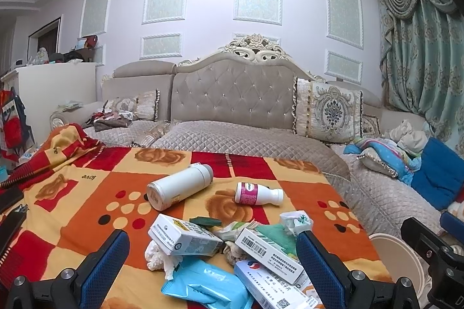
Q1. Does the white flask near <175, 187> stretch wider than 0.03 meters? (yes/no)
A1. Yes

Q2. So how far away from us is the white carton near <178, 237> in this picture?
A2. About 0.228 meters.

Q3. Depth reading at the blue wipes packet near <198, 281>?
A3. It's 0.246 meters away.

